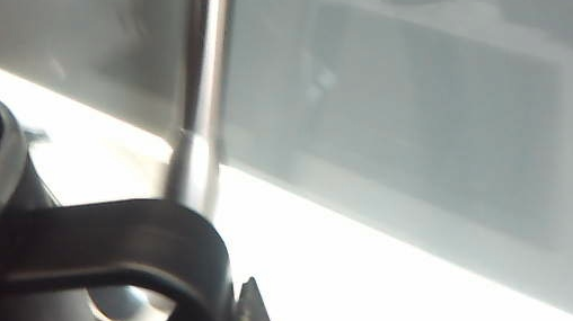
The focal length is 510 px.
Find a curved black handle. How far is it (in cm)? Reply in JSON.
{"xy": [152, 244], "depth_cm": 7.9}
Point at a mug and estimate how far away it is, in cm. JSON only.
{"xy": [7, 261], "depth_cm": 7.6}
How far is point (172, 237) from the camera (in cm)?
8.1
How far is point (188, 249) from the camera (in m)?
0.080
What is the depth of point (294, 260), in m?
0.374
